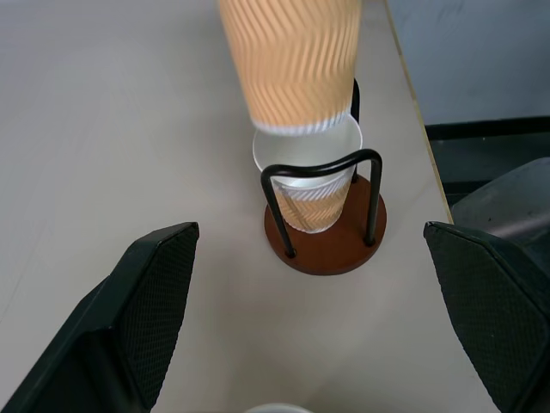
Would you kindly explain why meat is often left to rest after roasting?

Resting lets the juices settle back through the meat, so it stays moist when cut.

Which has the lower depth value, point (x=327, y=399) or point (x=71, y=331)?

point (x=71, y=331)

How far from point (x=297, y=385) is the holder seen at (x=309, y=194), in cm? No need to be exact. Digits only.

13

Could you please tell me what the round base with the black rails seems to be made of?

Brown wood, by the look of it.

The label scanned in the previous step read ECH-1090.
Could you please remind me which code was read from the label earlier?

The label scanned earlier read ECH-1090.

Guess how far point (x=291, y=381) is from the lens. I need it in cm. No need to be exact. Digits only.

24

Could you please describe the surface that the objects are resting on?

They are on a plain, light grey tabletop.

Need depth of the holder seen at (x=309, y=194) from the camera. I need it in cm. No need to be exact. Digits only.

21

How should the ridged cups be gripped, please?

Gently, to avoid crushing them.

